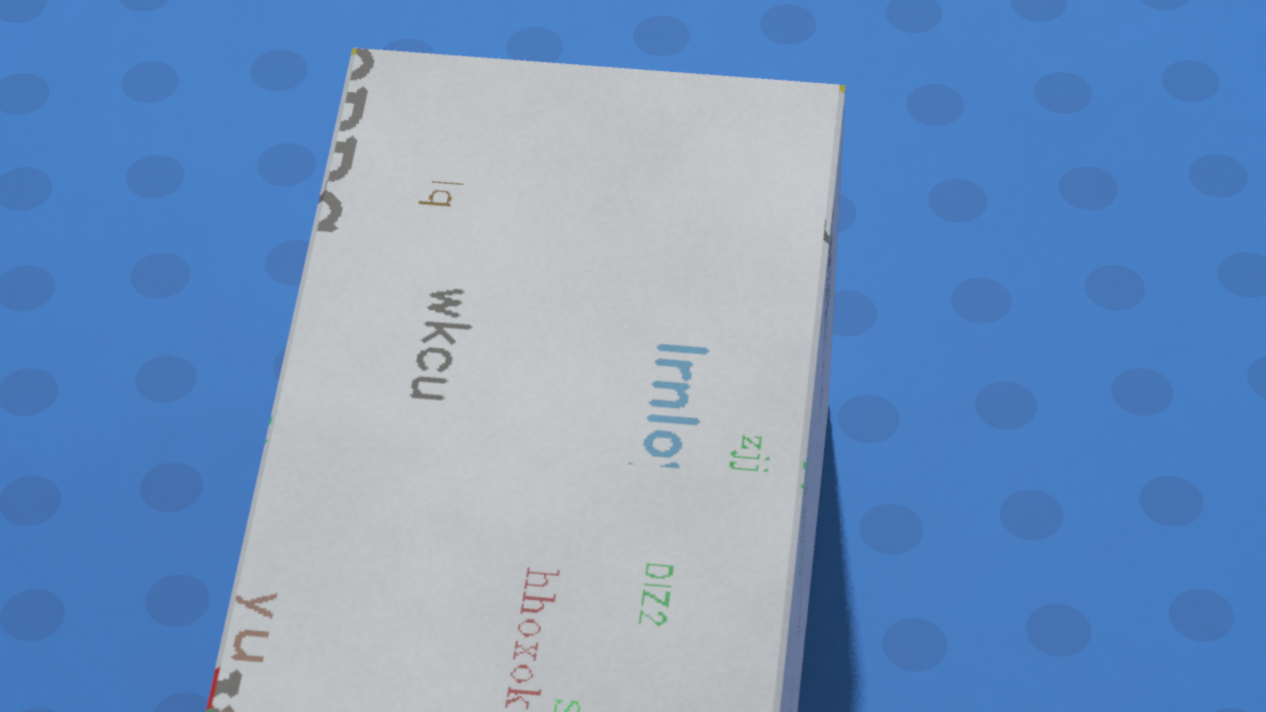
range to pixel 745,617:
46.4cm
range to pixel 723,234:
50.3cm
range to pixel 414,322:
49.4cm
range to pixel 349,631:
46.3cm
